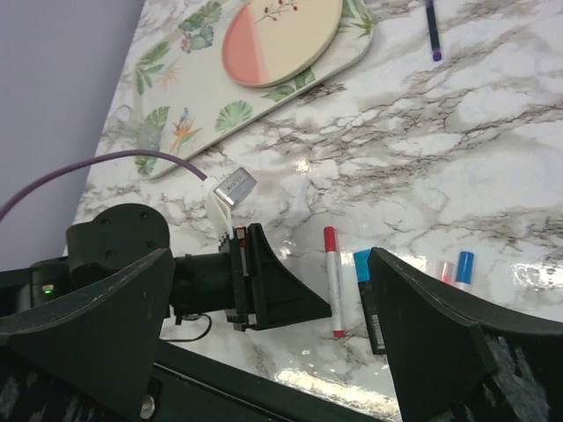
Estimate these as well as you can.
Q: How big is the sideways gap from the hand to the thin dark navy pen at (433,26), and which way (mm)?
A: 190 mm right
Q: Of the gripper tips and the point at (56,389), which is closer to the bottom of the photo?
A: the point at (56,389)
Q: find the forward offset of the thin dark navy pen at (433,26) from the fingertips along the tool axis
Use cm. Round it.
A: 36 cm
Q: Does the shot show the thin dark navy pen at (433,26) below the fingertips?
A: no
